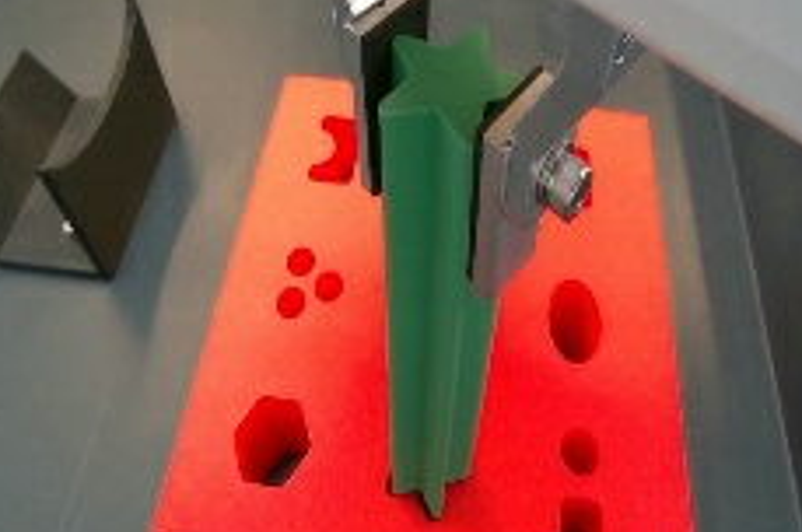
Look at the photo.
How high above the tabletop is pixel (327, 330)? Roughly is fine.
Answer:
Its height is 49 mm.
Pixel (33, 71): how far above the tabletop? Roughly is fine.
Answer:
Its height is 29 mm.
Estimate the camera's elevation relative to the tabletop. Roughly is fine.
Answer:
The camera is at 278 mm.
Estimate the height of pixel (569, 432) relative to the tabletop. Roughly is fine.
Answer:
Its height is 47 mm.
